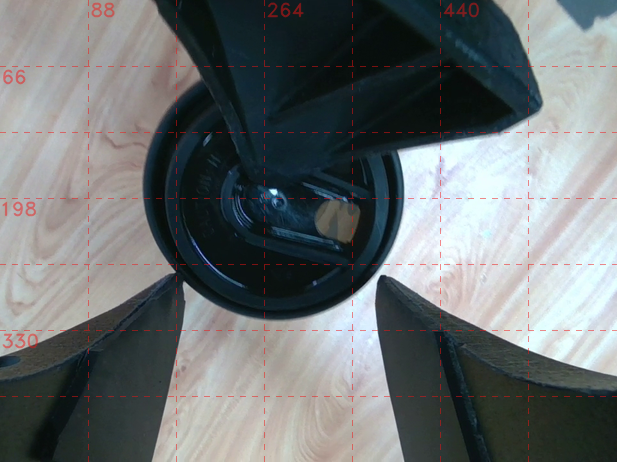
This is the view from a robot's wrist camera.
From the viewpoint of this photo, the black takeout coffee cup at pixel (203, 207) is 13.1 centimetres away.
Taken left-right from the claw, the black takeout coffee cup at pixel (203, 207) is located 2.4 centimetres to the left.
